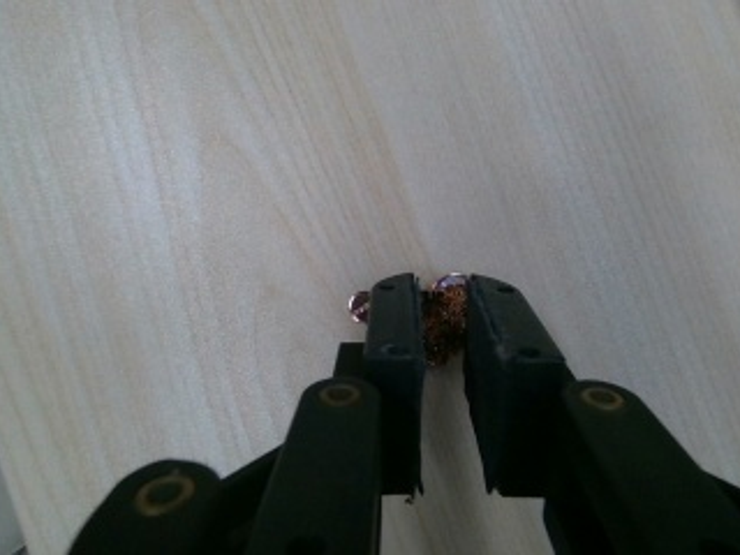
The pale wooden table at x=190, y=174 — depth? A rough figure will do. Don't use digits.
Twelve centimetres

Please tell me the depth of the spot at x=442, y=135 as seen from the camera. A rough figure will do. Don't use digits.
Eleven centimetres

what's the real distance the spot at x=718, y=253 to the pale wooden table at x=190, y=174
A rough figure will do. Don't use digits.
Twelve centimetres

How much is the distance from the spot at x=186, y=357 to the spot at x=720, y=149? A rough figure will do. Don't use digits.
Thirteen centimetres

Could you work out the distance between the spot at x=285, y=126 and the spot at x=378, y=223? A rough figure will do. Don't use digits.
Three centimetres

